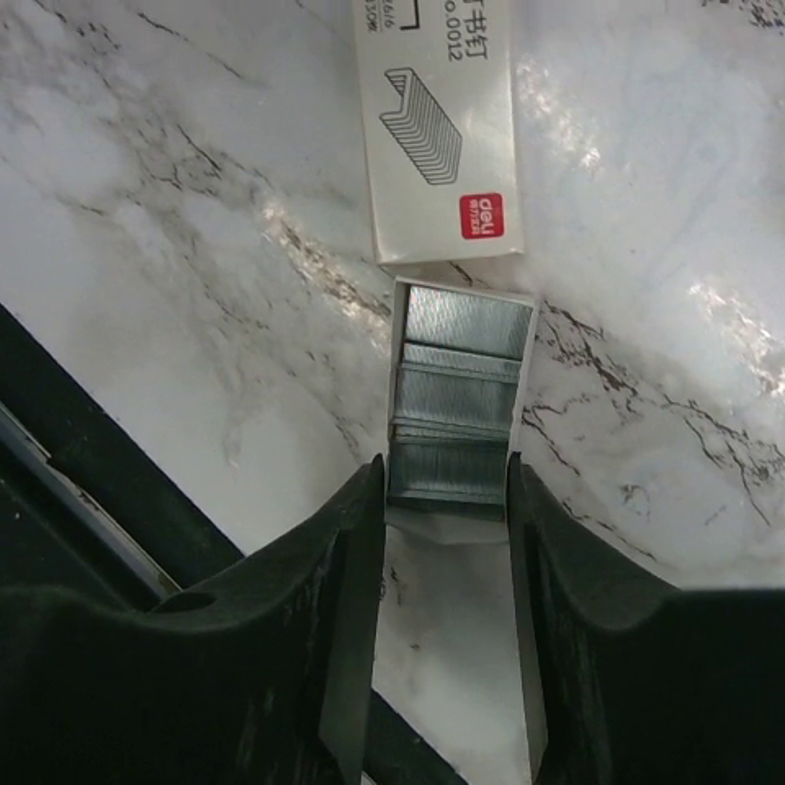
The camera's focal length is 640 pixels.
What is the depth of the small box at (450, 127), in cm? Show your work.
Actual span ≈ 2.9 cm
Opposite edges: (365, 132), (512, 124)
Span in the image = √((512 − 365)² + (132 − 124)²) = 147 px
Distance = focal length × actual span / span in the image = 640 × 2.9 / 147 = 12.6 cm
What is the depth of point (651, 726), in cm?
4.2
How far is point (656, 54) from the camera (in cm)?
13.1
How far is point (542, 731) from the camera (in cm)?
7.8
